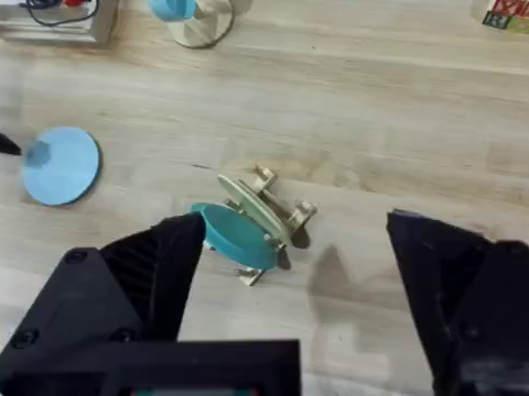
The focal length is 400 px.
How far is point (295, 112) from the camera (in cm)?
54.6
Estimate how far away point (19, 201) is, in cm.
57.5
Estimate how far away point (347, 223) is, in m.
0.50
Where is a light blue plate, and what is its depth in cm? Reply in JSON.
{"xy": [62, 157], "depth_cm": 57.5}
